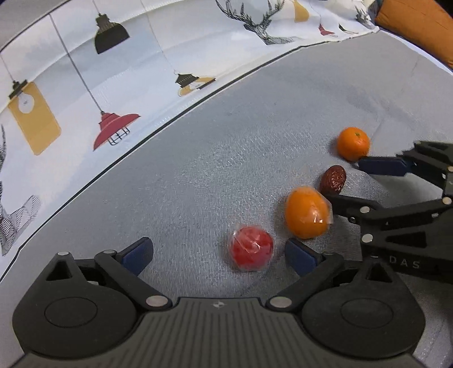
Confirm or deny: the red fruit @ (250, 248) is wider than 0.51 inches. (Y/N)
Y
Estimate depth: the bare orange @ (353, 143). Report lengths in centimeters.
17.5 centimeters or so.
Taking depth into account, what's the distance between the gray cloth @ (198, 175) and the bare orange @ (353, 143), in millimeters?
Straight line: 158 millimeters.
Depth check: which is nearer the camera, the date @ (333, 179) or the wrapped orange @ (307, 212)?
The wrapped orange is in front.
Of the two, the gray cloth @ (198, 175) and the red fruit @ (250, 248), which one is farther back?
the gray cloth
